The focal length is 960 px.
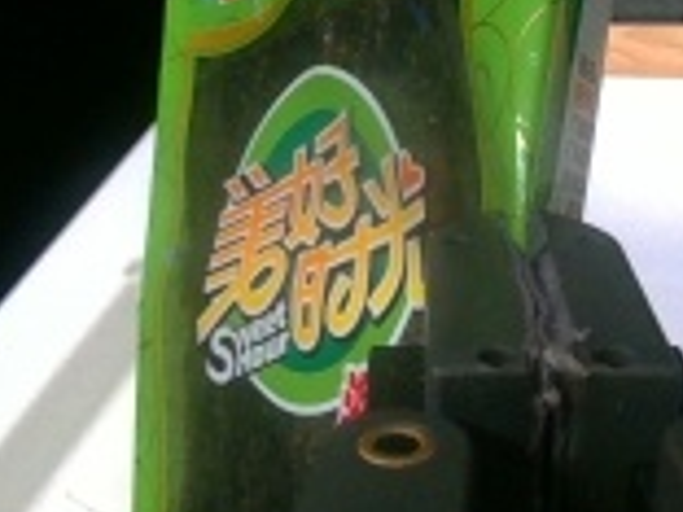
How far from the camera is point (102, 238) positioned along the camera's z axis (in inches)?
24.55

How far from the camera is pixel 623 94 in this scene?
1.533ft

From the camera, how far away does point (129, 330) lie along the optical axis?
0.515 meters

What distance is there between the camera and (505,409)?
0.077 meters

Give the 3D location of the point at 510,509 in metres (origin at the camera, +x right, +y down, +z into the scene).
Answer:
(0.014, 0.021, 0.079)

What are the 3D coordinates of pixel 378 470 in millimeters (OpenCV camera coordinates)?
(3, 16, 69)

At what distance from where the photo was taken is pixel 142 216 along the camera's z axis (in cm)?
61.4

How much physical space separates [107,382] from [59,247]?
6.52 inches

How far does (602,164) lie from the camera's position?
0.445 m

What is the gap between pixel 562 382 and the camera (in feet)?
0.249

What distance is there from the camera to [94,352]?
50.3 centimetres

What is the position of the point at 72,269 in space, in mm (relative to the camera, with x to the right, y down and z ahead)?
(-169, 8, 619)

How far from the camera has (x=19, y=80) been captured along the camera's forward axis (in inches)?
48.04
